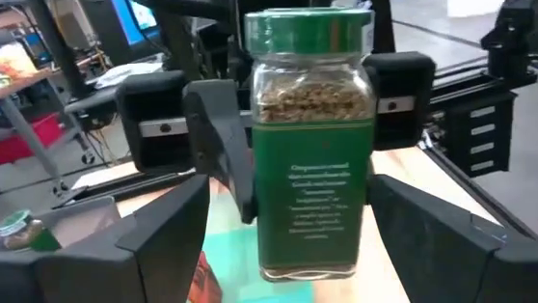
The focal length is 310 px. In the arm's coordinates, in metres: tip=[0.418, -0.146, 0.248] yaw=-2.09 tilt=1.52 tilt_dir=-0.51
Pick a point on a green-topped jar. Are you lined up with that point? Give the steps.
Green-topped jar: at (312, 94)
Where the gripper would land if it went straight down: (306, 241)
Error right in the picture ≈ 0.014 m
Error up in the picture ≈ 0.007 m
Picture right, in the arm's axes = (cos(yaw), sin(yaw)) = (cos(-2.09), sin(-2.09)) = (-0.496, -0.868)
Picture up, in the arm's axes = (-sin(yaw), cos(yaw)) = (0.868, -0.496)
Move = error right * picture right + error up * picture up = 0.014 * (-0.496, -0.868) + 0.007 * (0.868, -0.496) = (-0.001, -0.016) m
New position = tip + move = (0.418, -0.146) + (-0.001, -0.016) = (0.417, -0.162) m
Distance to move = sqrt((-0.001)^2 + (-0.016)^2) = 0.016 m
Lined up (within 0.02 m)? 0.016 < 0.02, so yes
